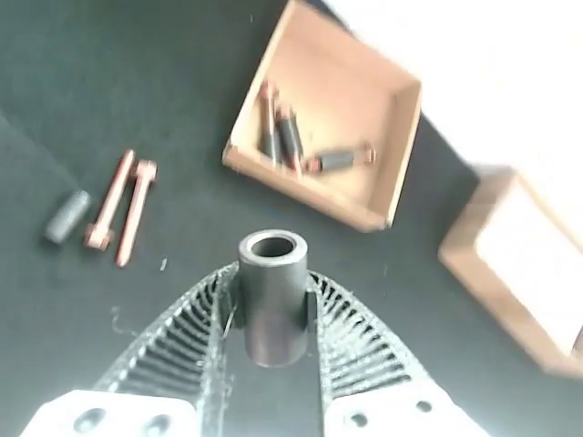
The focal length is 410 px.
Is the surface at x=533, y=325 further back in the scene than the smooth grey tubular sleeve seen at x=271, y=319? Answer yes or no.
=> Yes.
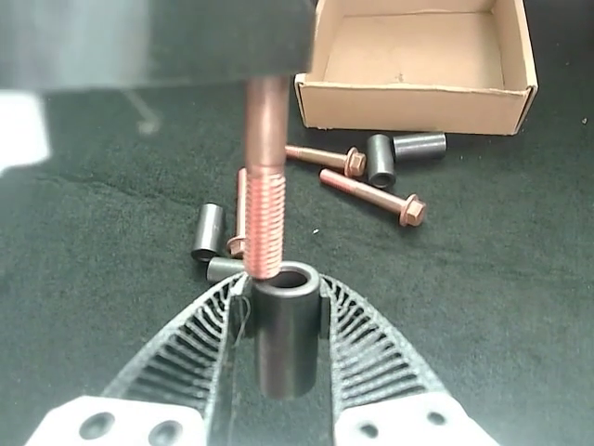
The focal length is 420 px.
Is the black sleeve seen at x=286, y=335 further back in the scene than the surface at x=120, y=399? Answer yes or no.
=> Yes.
